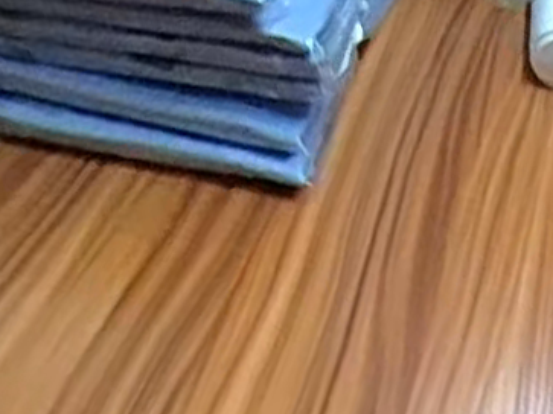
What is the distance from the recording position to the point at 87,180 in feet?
2.025

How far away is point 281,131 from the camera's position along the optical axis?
1.932ft

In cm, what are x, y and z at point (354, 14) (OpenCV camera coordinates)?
(4.5, -11.2, 63.3)

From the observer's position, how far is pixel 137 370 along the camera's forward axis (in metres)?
0.507

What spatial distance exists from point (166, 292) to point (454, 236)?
0.151 meters

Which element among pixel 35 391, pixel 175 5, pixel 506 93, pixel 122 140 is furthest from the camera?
pixel 506 93

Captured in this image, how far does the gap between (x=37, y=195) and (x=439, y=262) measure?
21.9cm

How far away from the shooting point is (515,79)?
686mm

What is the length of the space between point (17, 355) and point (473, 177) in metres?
0.260

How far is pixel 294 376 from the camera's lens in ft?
1.650

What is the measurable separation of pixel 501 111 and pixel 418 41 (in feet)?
0.294

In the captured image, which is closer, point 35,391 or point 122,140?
point 35,391

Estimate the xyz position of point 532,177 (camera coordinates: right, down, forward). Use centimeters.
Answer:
(14.4, -1.7, 61.2)

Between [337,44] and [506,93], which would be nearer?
[337,44]

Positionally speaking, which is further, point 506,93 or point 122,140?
point 506,93

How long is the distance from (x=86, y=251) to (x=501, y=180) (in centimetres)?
22.9

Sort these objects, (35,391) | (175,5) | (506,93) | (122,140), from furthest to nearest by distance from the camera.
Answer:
(506,93), (122,140), (175,5), (35,391)

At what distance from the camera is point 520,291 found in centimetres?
54.4

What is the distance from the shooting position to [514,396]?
19.15 inches

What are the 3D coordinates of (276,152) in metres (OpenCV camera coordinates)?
(0.000, -0.029, 0.592)

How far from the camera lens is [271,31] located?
553 millimetres

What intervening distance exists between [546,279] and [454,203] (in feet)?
0.229

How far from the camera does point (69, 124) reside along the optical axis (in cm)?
62.1
